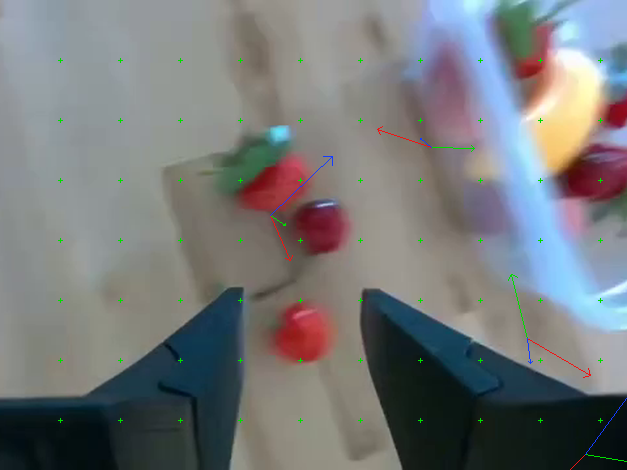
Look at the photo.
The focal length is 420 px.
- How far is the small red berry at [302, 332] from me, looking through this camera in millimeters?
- 188 millimeters
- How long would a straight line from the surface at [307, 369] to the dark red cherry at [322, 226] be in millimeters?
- 65 millimeters
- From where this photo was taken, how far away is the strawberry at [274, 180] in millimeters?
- 173 millimeters
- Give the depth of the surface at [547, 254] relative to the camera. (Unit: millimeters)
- 167 millimeters
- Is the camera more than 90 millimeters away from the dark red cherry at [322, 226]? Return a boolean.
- true
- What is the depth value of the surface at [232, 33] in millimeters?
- 200 millimeters
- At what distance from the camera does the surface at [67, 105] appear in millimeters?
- 172 millimeters
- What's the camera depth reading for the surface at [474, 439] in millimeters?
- 63 millimeters
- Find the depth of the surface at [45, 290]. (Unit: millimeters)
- 162 millimeters
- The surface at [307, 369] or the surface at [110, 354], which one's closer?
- the surface at [110, 354]
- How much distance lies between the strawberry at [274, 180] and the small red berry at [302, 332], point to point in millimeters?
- 68 millimeters
